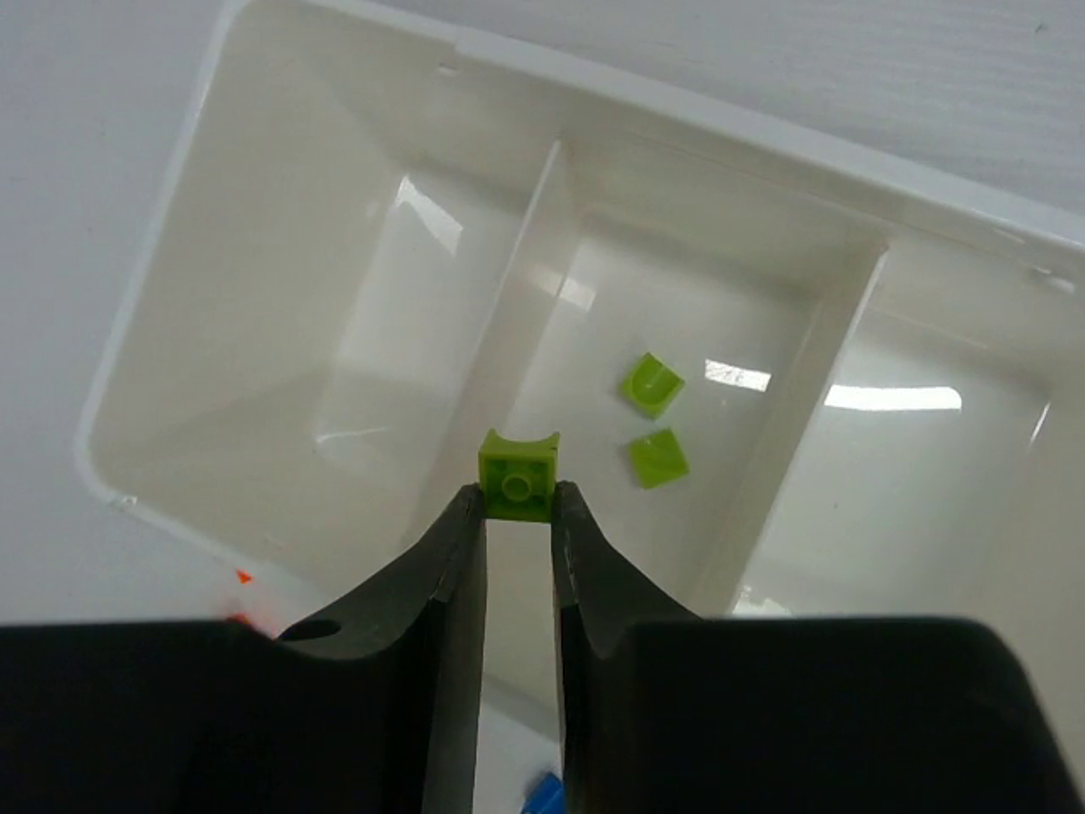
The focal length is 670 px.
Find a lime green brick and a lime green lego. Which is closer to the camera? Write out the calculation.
Lime green brick: pixel (656, 457), depth ~ 22.9 cm
Lime green lego: pixel (517, 470), depth ~ 14.2 cm
Depths: 14.2 < 22.9
Closer: lime green lego
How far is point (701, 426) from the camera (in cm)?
23.1
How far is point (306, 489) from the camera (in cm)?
26.3
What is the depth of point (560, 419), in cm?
24.0
